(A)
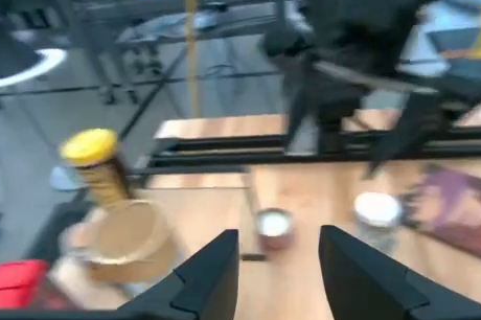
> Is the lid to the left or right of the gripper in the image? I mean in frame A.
left
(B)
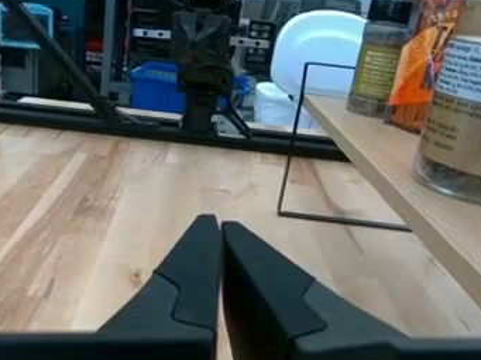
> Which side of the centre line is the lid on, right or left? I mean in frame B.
right
